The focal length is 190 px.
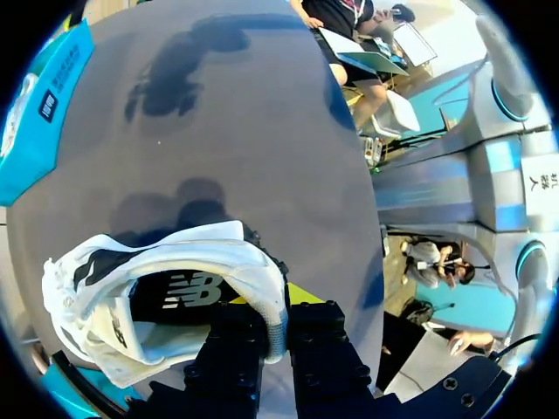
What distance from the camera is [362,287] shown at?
0.35m

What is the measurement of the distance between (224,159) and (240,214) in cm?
8.6

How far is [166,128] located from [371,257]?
0.46 meters

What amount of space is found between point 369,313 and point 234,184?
0.42 meters

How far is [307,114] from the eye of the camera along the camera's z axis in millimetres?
320

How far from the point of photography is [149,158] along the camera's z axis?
21.5 cm

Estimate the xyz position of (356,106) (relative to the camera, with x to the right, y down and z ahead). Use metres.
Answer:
(0.537, -0.728, 1.026)

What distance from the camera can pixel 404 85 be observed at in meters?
1.62

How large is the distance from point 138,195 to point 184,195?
74mm

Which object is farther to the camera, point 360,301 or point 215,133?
point 360,301

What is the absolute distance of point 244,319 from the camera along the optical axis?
7.4cm

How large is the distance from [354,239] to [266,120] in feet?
0.92

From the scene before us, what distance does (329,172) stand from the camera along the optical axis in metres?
0.33

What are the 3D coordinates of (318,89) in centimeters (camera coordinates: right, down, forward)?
(9.0, -27.7, 33.8)

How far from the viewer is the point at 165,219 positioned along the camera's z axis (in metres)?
0.22

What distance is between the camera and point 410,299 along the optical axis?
5.707 ft

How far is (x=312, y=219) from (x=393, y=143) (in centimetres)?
111.8

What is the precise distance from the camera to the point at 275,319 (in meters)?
0.08

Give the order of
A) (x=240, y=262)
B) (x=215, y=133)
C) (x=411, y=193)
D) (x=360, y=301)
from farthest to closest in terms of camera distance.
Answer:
(x=411, y=193) > (x=360, y=301) > (x=215, y=133) > (x=240, y=262)

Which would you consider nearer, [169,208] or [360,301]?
[169,208]

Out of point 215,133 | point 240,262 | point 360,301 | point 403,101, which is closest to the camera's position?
point 240,262

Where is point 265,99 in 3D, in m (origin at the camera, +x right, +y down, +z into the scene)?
(-0.022, -0.206, 0.289)

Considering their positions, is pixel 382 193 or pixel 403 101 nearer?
pixel 382 193
